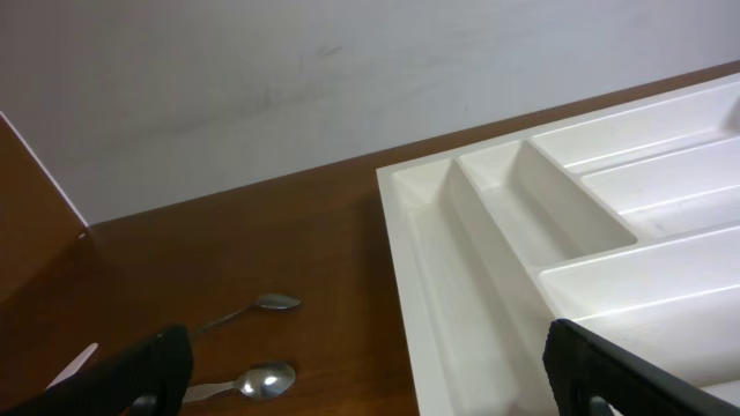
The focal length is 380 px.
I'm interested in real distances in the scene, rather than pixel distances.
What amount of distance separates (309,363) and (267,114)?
15.53 inches

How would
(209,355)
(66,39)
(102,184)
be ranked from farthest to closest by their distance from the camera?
(102,184)
(66,39)
(209,355)

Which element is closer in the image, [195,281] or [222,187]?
[195,281]

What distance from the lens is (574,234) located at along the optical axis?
0.340 m

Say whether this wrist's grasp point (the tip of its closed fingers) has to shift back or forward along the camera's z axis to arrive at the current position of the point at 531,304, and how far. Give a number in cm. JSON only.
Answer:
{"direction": "forward", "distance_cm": 16.6}

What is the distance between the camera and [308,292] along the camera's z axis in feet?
1.201

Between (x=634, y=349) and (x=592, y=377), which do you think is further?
(x=634, y=349)

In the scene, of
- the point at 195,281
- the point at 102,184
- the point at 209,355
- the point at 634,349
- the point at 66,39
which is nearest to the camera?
the point at 634,349

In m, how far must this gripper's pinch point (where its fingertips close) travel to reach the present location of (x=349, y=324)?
0.234

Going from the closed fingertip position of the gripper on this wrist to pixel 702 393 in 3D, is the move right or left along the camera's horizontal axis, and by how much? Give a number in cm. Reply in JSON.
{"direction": "right", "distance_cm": 5.4}

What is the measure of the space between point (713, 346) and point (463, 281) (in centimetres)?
17.0

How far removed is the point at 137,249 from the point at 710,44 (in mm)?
894

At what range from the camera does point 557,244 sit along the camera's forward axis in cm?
34.5

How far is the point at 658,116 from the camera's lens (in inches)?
16.40

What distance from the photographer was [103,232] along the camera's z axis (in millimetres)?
612

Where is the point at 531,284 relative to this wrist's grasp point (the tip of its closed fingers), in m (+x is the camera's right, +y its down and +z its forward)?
(0.111, 0.019, 0.162)

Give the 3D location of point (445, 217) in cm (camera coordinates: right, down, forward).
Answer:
(8.3, 1.0, 42.3)

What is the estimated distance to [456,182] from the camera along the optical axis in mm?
421

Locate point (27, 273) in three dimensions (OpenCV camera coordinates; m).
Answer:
(-0.502, 0.094, 0.541)

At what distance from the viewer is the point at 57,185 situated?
1.998ft

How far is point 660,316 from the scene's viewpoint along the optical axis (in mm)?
258

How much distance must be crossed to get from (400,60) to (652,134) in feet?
1.084

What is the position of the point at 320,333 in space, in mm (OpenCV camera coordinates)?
(-43, 106, 319)

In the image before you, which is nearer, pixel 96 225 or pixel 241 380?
pixel 241 380

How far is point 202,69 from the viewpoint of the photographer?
0.533 meters

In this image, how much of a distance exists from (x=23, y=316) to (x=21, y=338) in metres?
0.054

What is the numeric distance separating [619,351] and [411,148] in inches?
20.84
